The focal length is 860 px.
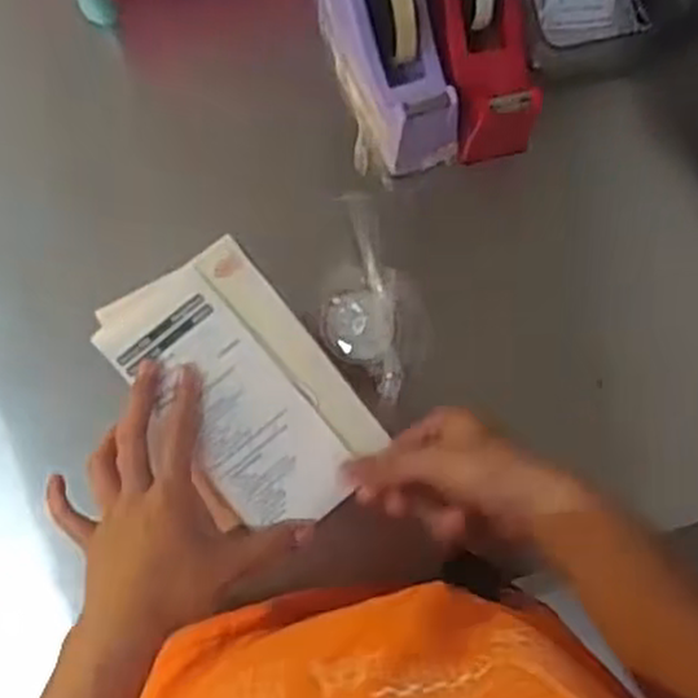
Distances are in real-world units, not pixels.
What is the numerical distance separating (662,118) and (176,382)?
0.517 m

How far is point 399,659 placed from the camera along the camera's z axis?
360mm

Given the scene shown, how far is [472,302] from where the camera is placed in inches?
36.06

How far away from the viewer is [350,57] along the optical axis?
695 mm

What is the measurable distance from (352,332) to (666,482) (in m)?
0.479

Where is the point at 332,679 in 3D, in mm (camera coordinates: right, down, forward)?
(-7, 143, 357)

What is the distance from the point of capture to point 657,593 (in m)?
0.434

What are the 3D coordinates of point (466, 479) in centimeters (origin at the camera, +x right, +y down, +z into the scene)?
(7.1, 7.9, 50.4)

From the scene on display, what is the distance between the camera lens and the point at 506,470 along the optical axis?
0.496 metres

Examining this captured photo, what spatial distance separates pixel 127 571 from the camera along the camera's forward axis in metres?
0.510

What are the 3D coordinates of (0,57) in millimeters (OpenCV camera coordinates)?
(-296, -244, 846)

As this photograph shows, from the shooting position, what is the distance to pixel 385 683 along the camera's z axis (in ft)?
1.115

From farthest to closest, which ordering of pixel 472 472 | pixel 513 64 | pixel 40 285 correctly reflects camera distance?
pixel 40 285 > pixel 513 64 > pixel 472 472

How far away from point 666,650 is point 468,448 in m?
0.163

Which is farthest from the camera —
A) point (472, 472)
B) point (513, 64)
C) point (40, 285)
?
point (40, 285)

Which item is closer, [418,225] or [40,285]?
[418,225]

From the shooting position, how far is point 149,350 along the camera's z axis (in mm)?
573

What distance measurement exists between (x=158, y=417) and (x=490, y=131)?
0.337m

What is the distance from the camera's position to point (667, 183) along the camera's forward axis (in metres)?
0.827

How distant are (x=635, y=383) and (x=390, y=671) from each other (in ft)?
2.034

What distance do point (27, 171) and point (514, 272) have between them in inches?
18.60

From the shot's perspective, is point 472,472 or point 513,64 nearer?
point 472,472

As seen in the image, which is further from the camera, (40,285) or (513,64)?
(40,285)
